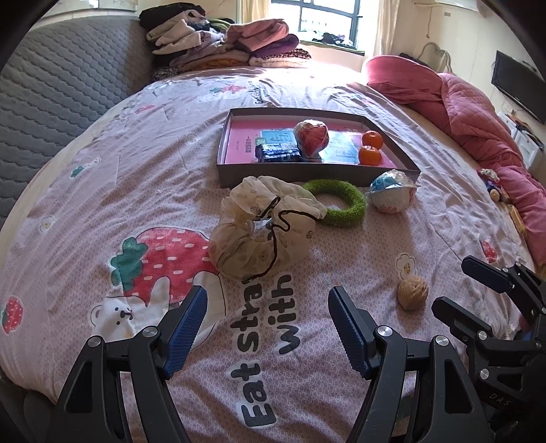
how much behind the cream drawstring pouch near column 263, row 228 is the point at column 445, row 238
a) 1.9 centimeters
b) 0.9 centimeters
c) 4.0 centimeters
c)
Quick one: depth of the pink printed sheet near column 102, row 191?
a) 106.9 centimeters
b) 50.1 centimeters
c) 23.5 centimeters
c)
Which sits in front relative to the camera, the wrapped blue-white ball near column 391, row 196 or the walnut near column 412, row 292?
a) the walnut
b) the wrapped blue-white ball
a)
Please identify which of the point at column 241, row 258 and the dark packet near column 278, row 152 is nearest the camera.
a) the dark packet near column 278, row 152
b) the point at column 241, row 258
b)
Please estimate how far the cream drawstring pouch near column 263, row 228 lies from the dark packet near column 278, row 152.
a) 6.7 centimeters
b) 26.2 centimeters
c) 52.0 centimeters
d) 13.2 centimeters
d)
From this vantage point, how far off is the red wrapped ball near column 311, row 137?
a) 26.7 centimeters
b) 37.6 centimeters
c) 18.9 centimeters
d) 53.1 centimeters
a)
